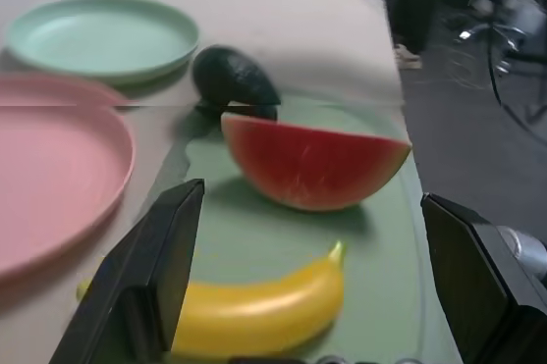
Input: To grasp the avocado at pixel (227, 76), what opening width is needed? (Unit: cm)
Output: 6.4 cm
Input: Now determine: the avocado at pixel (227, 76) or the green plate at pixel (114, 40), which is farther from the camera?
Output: the green plate
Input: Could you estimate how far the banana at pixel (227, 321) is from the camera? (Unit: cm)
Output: 17.9 cm
